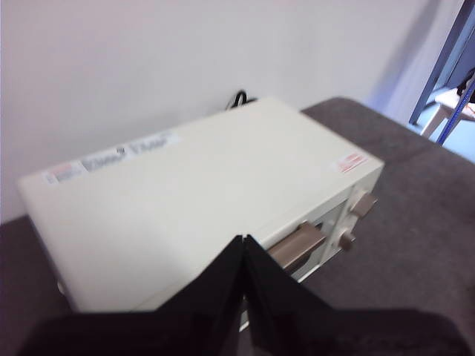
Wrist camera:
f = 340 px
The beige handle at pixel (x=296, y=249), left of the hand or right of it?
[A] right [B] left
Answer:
[A] right
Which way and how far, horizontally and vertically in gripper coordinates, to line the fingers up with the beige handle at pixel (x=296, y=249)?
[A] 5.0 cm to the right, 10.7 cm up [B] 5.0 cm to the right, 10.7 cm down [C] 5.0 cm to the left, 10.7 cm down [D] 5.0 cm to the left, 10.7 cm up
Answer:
[B] 5.0 cm to the right, 10.7 cm down
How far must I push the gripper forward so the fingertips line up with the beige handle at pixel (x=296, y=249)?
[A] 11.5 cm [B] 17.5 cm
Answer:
[B] 17.5 cm
